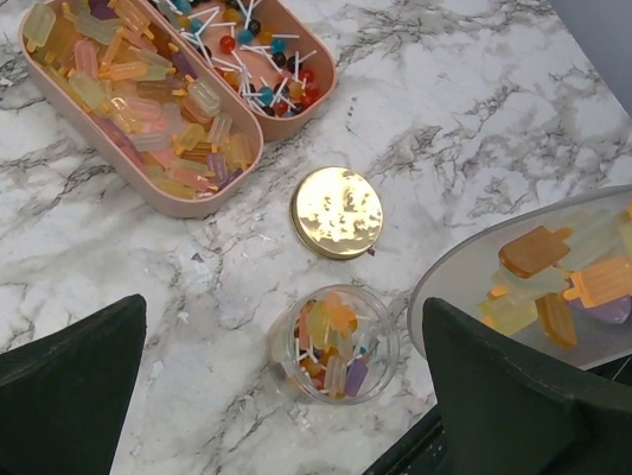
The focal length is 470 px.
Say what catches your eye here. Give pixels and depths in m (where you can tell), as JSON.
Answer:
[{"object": "round gold lid", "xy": [337, 211], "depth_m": 0.404}, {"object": "small clear jar", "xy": [332, 344]}]

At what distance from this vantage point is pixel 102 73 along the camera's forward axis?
353 mm

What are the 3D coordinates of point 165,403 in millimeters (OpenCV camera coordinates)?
(-106, 116, 320)

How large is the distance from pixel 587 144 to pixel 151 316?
0.541m

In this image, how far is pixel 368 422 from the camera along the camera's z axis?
1.210ft

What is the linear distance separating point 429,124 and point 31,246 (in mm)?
383

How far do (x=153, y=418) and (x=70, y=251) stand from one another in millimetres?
133

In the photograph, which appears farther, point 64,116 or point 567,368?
point 64,116

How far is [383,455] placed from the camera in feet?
1.201

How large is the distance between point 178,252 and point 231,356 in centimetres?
9.0

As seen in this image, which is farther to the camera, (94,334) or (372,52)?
(372,52)

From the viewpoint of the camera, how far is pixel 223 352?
34.5 centimetres

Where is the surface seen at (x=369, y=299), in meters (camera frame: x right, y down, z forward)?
(0.045, 0.053, 0.395)

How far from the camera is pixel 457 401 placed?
115mm

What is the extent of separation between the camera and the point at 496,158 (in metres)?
0.511

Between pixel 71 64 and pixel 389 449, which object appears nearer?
pixel 71 64

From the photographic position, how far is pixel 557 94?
58.5 centimetres

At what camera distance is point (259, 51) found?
0.425 metres
